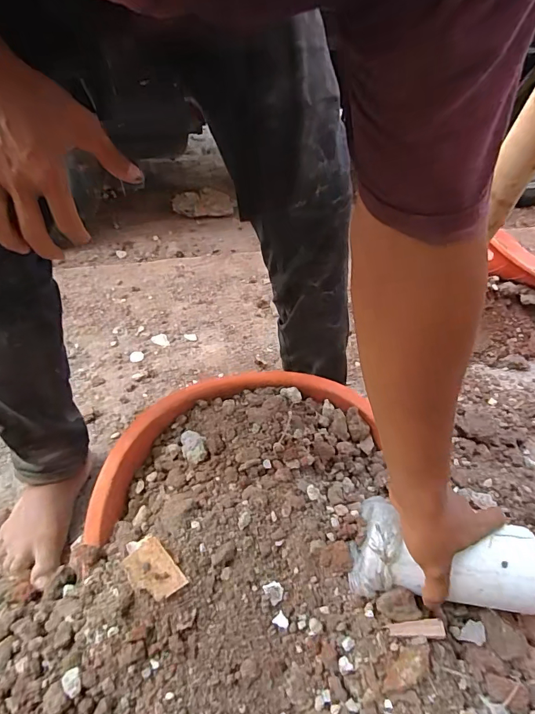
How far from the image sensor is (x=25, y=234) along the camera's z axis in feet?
1.287

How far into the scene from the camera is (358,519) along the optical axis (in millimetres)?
475

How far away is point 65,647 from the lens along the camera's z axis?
414mm

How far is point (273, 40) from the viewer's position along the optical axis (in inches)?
15.15

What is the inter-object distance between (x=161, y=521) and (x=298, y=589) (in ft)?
0.574

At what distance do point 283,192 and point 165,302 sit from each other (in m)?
0.765

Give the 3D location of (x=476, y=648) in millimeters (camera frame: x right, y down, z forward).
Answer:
(218, 305, 401)

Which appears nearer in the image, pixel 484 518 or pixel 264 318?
pixel 484 518

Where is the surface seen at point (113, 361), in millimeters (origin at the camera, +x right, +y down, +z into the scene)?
(-365, 14, 985)

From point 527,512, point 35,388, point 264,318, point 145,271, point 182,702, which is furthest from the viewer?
point 145,271

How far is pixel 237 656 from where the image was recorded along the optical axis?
1.305 ft

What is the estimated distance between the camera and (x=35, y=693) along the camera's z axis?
396mm

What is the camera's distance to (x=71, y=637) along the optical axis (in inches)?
16.49

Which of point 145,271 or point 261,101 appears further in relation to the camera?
point 145,271

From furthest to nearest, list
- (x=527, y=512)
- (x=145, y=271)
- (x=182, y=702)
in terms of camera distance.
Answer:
(x=145, y=271) > (x=527, y=512) > (x=182, y=702)

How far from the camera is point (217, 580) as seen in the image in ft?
1.384

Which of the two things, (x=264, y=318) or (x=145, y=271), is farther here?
(x=145, y=271)

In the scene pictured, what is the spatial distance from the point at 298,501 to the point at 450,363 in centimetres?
27.5

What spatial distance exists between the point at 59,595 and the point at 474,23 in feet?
2.063

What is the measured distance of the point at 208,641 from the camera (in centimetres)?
40.0

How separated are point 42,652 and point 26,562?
0.164m

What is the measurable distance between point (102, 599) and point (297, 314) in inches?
16.29

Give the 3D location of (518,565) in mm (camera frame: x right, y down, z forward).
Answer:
(252, 209, 388)
